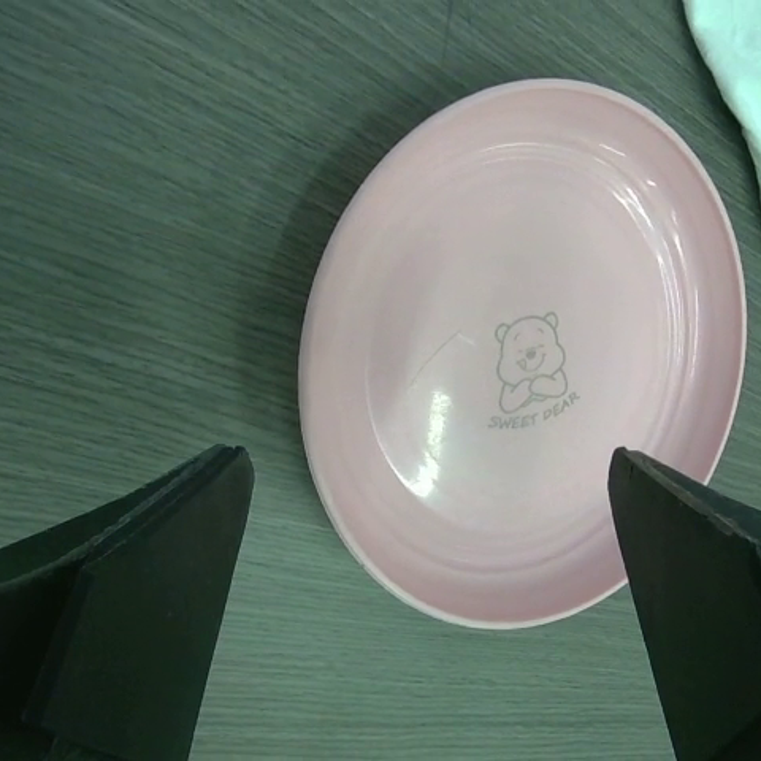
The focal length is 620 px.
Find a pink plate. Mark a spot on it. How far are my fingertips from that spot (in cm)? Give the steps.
Where the fingertips would meet: pixel (428, 460), depth ≈ 14.9 cm
Pink plate: pixel (527, 309), depth ≈ 24.1 cm
Ahead = object depth - fingertip depth = 24.1 - 14.9 = 9.2 cm
Right of the fingertips ≈ 3.6 cm
Down from the fingertips ≈ -4.7 cm
Distance = √(ahead² + right² + down²) = √(9.2² + 3.6² + (-4.7)²) = 10.9 cm
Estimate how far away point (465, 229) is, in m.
0.22
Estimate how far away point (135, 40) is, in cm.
17.1
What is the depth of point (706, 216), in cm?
25.4
